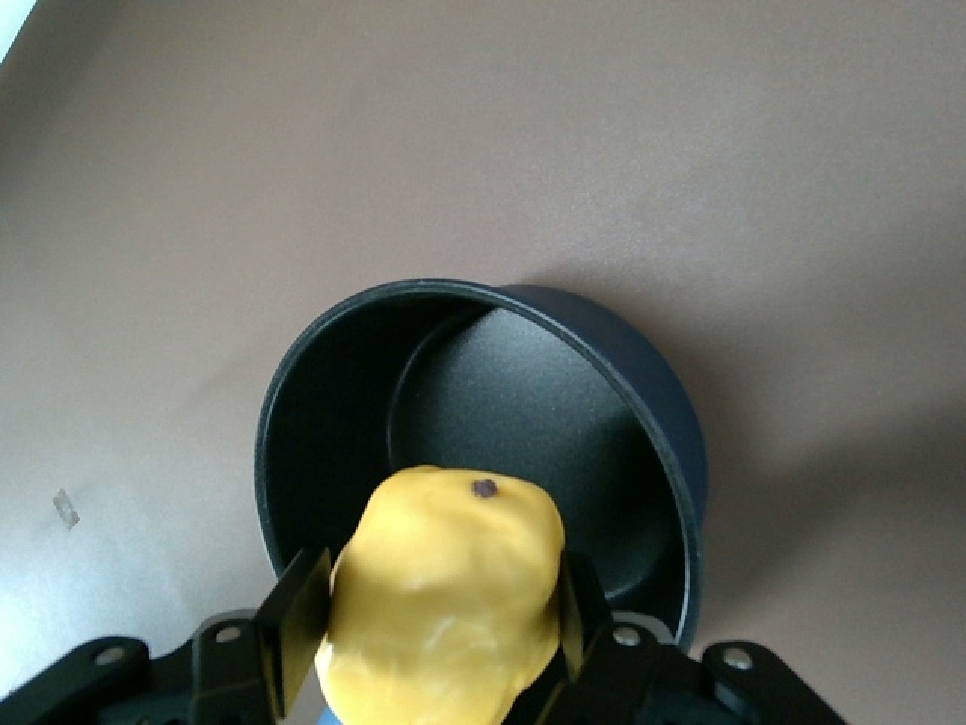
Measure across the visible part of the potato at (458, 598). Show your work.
Physical size ≈ 5.7 cm
Edges: (329, 592), (557, 603)
Size in pixels = √((557 − 329)² + (603 − 592)²) = 228 px
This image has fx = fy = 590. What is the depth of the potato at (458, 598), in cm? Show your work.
Distance = focal length × physical size / size in pixels = 590 × 5.7 / 228 = 14.8 cm
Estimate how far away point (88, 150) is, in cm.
38.0
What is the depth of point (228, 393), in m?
0.353
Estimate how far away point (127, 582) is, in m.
0.435
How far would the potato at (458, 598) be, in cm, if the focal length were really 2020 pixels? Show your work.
Distance = focal length × physical size / size in pixels = 2020 × 5.7 / 228 = 50.5 cm
